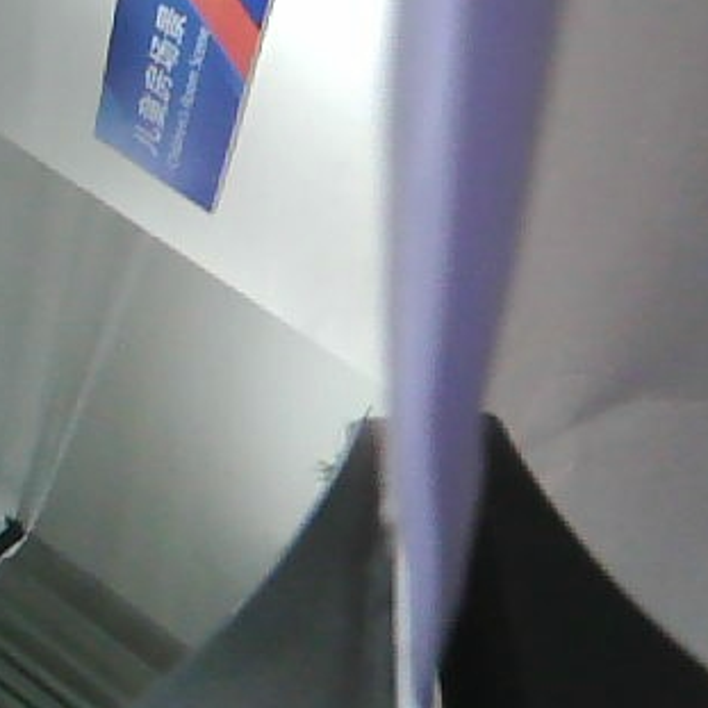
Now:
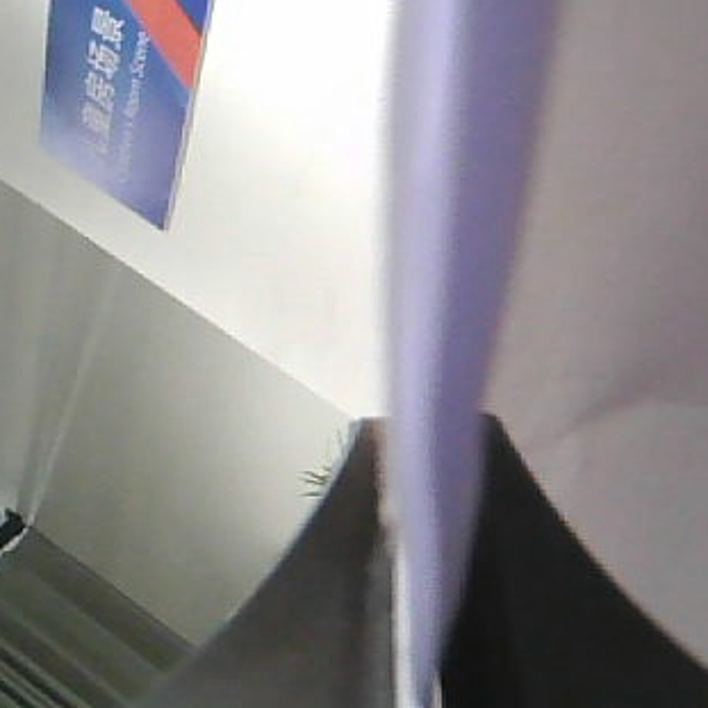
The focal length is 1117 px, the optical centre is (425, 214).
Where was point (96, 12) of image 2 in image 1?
[161, 10]
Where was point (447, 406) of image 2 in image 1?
on the gripper
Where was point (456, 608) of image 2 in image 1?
on the gripper
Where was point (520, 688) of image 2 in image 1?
on the gripper
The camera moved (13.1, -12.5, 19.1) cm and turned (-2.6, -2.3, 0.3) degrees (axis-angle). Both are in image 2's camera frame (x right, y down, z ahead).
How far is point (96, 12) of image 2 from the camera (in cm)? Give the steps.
Match in image 1: (161, 10)
Lens distortion: small
Corrected for the turn = (161, 10) rotated by (2.6, 2.3, -0.3) degrees = (205, -40)
Shift in x = 205 - 96 = 109 px
Pixels from centre = 205 - 425 = -220 px
Depth = (focal length × move right - pixels from centre × move ahead) / shift = (1117 × 13.1 - (-220) × 19.1) / 109 = (14632.7 - (-4202)) / 109 = 18834.7 / 109 = 172.8 cm
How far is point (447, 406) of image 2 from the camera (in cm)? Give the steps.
Match in image 1: it moves with the camera, so can't triangulate
Depth by eye ≈ 12.6 cm
